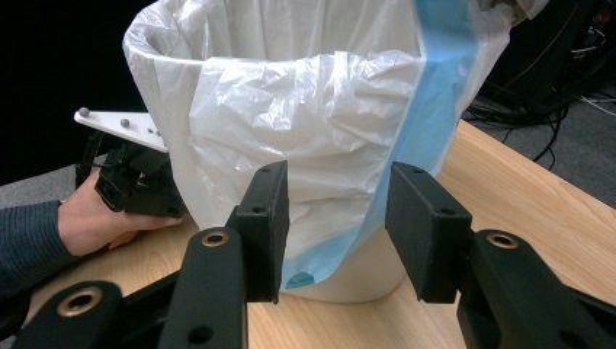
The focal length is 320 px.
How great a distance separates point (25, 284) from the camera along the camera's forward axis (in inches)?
11.67

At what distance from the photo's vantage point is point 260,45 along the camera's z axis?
0.29 meters

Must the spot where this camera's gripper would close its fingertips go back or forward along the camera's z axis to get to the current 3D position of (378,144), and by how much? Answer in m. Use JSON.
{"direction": "forward", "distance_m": 0.029}

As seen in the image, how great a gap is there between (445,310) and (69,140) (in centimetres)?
133.7

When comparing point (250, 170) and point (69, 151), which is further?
point (69, 151)

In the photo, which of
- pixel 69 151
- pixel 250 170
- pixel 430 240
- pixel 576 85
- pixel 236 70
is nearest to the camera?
pixel 430 240

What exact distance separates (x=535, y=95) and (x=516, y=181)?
1.25 metres

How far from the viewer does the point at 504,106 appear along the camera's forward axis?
1456 millimetres

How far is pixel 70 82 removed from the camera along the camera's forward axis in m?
1.03

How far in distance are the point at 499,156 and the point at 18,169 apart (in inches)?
58.35

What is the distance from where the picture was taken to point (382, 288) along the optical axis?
0.932 feet

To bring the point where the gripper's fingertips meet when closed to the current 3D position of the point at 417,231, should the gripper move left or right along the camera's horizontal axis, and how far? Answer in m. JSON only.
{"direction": "right", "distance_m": 0.020}

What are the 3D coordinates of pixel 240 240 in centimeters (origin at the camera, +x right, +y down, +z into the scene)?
(-1.5, 1.4, 6.9)

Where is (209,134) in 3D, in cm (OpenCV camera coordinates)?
(-4.6, -1.9, 14.8)

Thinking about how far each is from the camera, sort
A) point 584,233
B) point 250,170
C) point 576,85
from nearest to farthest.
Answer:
point 250,170 < point 584,233 < point 576,85

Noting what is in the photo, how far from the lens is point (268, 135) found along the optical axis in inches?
5.39

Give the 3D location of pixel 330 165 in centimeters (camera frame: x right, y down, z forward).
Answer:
(1.1, -0.4, 14.9)

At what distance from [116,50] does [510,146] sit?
1.57m

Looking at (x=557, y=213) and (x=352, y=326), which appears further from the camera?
(x=557, y=213)

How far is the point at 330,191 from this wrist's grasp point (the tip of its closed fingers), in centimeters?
5.2

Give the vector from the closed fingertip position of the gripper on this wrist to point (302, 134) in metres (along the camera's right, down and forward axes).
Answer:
(-0.011, -0.023, 0.022)

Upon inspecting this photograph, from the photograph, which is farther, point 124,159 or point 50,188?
point 50,188

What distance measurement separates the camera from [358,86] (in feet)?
0.40

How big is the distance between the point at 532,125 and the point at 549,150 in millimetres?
177

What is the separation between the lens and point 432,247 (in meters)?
0.07

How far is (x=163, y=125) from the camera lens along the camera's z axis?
0.18 m

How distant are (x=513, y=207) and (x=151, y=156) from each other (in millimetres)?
393
